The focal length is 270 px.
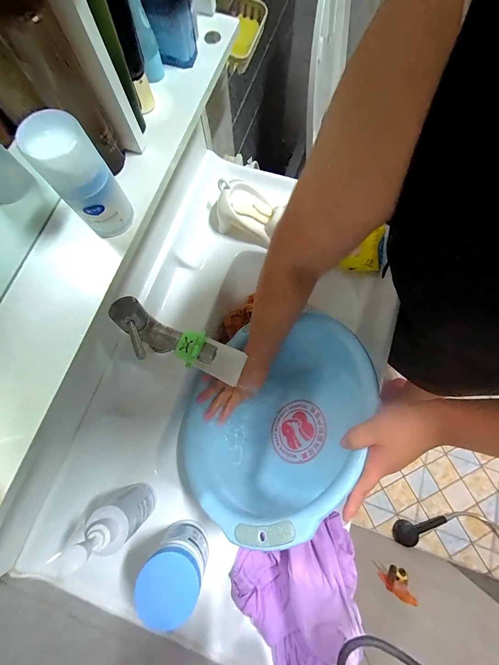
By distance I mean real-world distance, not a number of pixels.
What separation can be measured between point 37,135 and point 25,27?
5.8 cm

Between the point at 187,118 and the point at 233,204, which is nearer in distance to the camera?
the point at 187,118

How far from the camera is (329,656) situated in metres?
0.345

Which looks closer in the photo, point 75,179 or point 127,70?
point 75,179

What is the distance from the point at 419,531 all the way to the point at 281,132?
5.704 feet

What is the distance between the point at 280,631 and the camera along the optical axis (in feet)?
1.300

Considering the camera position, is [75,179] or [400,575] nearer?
[75,179]

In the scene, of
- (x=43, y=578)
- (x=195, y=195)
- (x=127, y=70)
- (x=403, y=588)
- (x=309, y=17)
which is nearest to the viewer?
(x=127, y=70)

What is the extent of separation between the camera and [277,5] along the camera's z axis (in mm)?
741

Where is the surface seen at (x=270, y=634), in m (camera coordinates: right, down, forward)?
(0.031, 0.446, 0.395)

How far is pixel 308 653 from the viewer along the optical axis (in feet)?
1.214

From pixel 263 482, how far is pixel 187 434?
16.8 cm

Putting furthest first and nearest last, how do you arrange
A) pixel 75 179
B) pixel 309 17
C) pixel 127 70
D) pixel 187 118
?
pixel 309 17, pixel 187 118, pixel 127 70, pixel 75 179

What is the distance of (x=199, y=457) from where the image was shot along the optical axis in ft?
1.687

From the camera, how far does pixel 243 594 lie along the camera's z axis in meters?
0.411

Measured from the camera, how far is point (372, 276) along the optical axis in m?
0.522

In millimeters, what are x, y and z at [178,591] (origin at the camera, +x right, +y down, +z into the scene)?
(-87, 317, 328)

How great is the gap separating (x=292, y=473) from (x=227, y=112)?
773 mm

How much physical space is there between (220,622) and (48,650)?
219mm

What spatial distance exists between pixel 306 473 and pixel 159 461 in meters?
0.264

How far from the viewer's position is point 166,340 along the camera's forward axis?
40.5cm

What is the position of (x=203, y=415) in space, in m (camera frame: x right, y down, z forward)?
(-0.091, 0.165, 0.532)

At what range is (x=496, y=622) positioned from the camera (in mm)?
725
